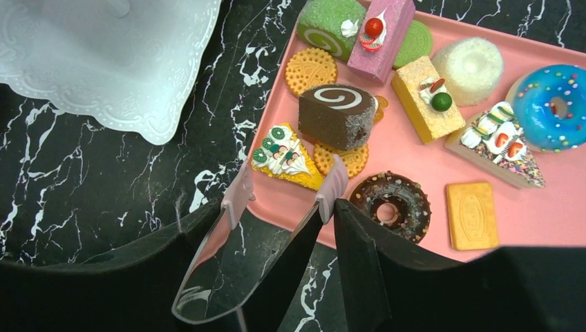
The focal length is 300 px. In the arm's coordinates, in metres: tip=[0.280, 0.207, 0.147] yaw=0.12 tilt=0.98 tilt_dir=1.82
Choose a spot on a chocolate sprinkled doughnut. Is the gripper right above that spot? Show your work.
Chocolate sprinkled doughnut: at (387, 188)
Spot straight below the gripper: (308, 200)
Offset right in the image ≈ 0.066 m
Offset up in the image ≈ 0.010 m
Image right, in the arm's axes = (cos(yaw), sin(yaw)) = (cos(0.12), sin(0.12)) = (0.993, 0.120)
Image up, in the arm's axes = (-sin(yaw), cos(yaw)) = (-0.120, 0.993)
Move = offset right * image right + offset up * image up = 0.066 * (0.993, 0.120) + 0.010 * (-0.120, 0.993) = (0.064, 0.018) m
New position = tip + move = (0.280, 0.207) + (0.064, 0.018) = (0.344, 0.225) m
Distance to move = sqrt(0.064^2 + 0.018^2) = 0.066 m
Lined up (within 0.02 m)? 0.066 >= 0.02, so no
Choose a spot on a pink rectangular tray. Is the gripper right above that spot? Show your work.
Pink rectangular tray: at (540, 214)
Spot straight below the gripper: (308, 200)
Offset right in the image ≈ 0.194 m
Offset up in the image ≈ -0.011 m
Image right, in the arm's axes = (cos(yaw), sin(yaw)) = (cos(0.12), sin(0.12)) = (0.993, 0.120)
Image up, in the arm's axes = (-sin(yaw), cos(yaw)) = (-0.120, 0.993)
Move = offset right * image right + offset up * image up = 0.194 * (0.993, 0.120) + (-0.011) * (-0.120, 0.993) = (0.194, 0.012) m
New position = tip + move = (0.280, 0.207) + (0.194, 0.012) = (0.474, 0.219) m
Distance to move = sqrt(0.194^2 + 0.012^2) = 0.194 m
Lined up (within 0.02 m)? 0.194 >= 0.02, so no
